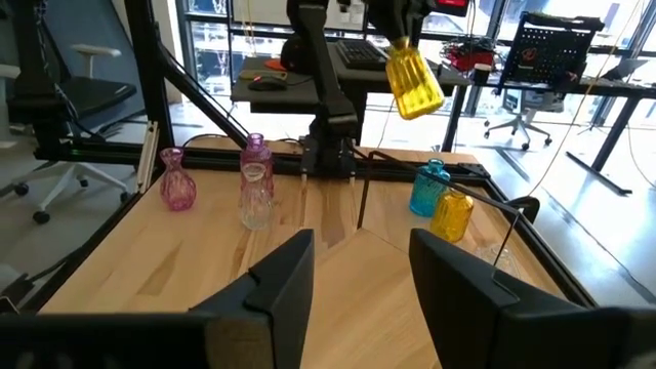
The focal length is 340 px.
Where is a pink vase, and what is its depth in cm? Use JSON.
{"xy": [176, 188], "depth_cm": 58.6}
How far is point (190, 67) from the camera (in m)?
3.517
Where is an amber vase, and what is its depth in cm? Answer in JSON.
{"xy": [449, 221], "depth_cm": 58.1}
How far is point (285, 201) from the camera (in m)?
0.667
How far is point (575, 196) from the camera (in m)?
2.591
